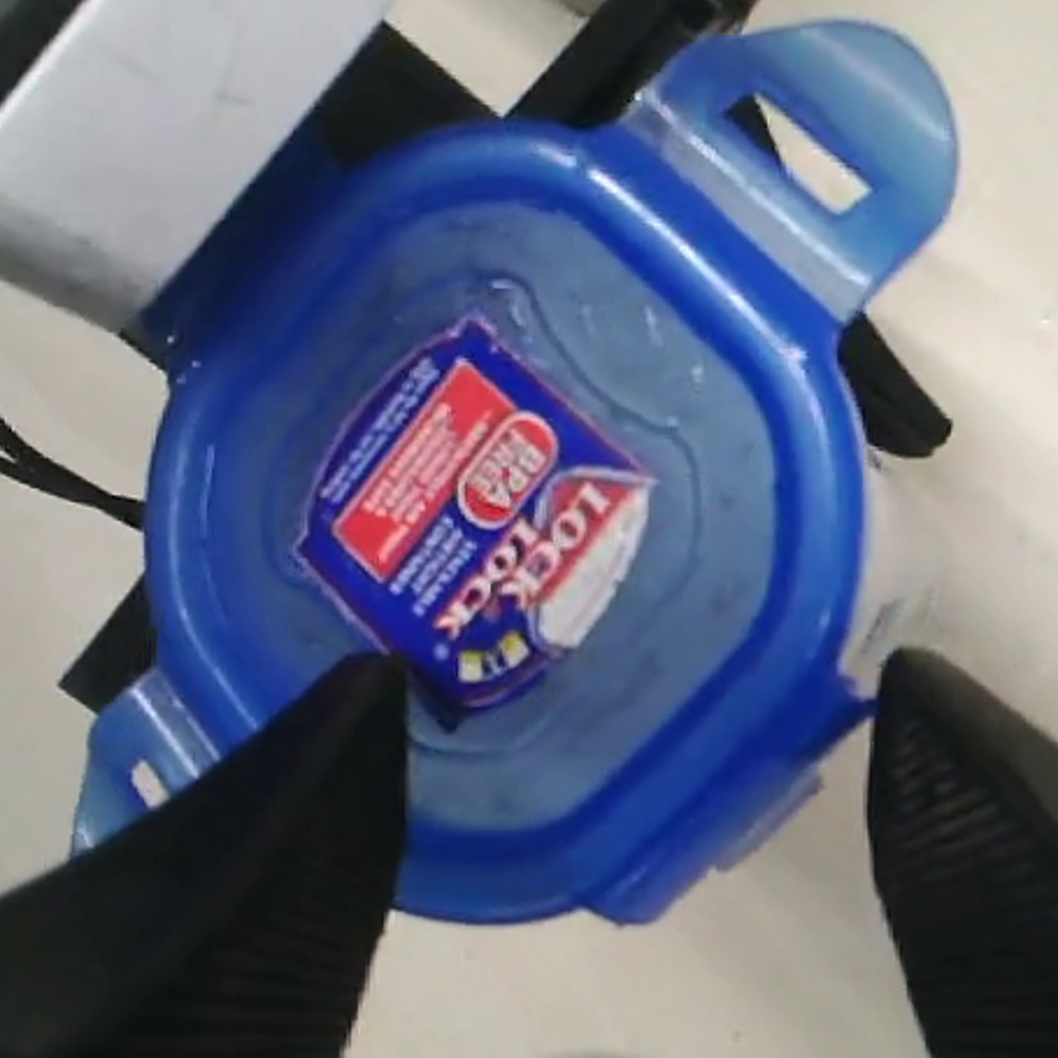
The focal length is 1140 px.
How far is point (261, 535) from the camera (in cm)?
13.6
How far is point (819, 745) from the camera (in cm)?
11.6
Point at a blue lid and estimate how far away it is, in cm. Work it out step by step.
Location: (515, 431)
Edge pixels: (453, 916), (584, 134)
Size in pixels = sqrt((584 - 453)^2 + (916 - 134)^2) = 793 px
Actual size ≈ 8.5 cm
Distance = focal length * actual size / size in pixels = 1140 * 8.5 / 793 = 12.2 cm
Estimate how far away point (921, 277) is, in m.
0.28
